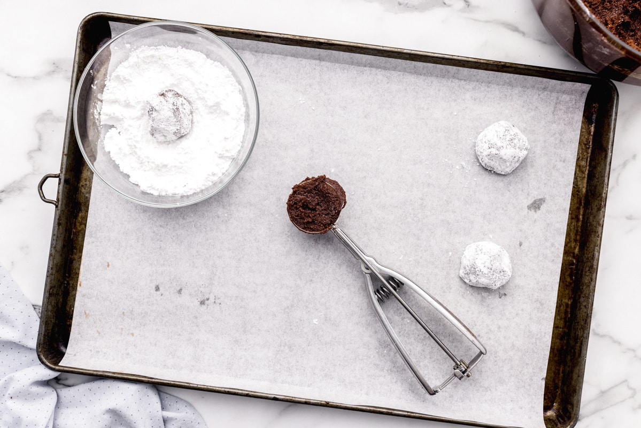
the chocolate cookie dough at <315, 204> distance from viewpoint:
42.7 cm
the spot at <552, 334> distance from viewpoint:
44.7 cm
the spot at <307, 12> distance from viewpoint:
46.0 cm
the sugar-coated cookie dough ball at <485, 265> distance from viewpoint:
42.8 cm
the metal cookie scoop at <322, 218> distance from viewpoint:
42.7 cm
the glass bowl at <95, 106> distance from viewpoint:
43.8 cm
